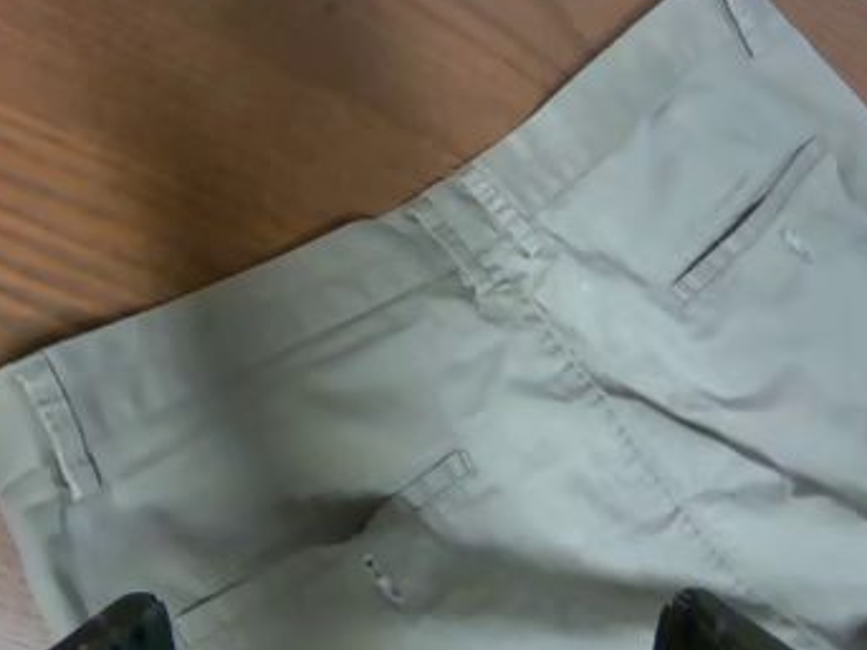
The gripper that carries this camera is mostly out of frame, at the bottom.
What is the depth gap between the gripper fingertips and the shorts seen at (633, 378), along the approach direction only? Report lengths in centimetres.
26.4 centimeters.
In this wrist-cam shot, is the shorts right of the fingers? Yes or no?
Yes.
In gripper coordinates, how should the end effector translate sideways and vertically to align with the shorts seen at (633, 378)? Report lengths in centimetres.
9.9 centimeters to the right; 11.0 centimeters down.
